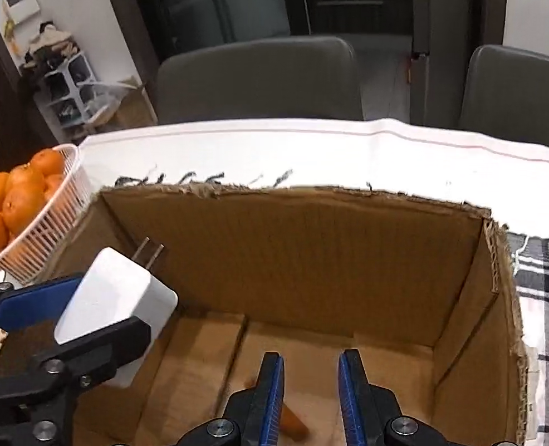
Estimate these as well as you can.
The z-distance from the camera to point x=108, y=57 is 146.2cm.
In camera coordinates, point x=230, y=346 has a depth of 25.6cm.
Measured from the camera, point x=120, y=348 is 11.8cm away.
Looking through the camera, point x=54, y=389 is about 8.0cm away.
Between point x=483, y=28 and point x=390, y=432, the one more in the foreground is point x=390, y=432.
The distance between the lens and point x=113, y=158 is 56.6cm.
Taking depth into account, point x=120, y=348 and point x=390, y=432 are 10.2cm apart.
